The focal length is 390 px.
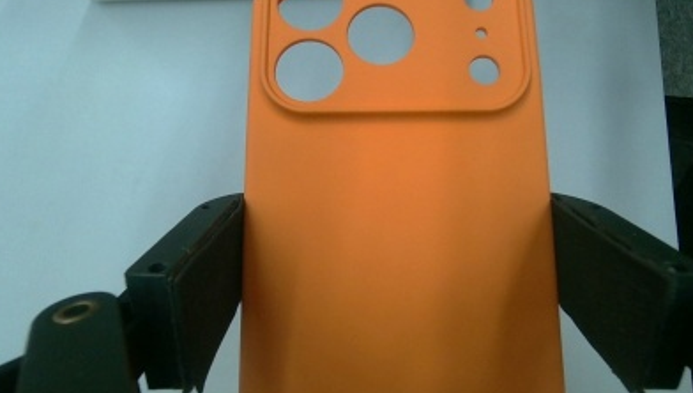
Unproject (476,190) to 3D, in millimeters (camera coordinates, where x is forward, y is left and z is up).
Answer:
(84, -29, 1)

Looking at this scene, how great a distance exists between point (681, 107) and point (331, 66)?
35.6cm

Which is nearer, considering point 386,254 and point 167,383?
point 167,383

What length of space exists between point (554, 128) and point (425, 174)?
14.3cm

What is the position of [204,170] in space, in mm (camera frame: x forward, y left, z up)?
(228, 84, 15)

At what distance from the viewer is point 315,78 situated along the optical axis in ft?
0.769

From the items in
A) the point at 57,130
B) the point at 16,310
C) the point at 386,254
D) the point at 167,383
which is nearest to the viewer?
the point at 167,383

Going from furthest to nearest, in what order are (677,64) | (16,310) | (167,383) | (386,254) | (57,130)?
(677,64)
(57,130)
(16,310)
(386,254)
(167,383)

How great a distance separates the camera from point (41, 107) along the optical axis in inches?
10.76

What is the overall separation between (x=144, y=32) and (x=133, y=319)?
0.282m

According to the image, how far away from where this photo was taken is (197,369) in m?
0.066

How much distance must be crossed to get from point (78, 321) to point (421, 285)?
0.199 ft

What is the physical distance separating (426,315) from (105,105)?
0.884ft

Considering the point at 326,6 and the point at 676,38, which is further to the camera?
the point at 676,38

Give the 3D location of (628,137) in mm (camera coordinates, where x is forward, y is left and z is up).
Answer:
(183, -139, 29)

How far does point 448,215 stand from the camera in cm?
8.4

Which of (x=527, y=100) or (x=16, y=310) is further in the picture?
(x=16, y=310)

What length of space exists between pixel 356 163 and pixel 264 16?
1.63 inches

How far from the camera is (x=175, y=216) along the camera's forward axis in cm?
22.1

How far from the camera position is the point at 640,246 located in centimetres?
6.2

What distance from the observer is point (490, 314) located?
8.1cm

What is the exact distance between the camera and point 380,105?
0.282 feet

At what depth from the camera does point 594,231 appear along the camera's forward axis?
70 mm
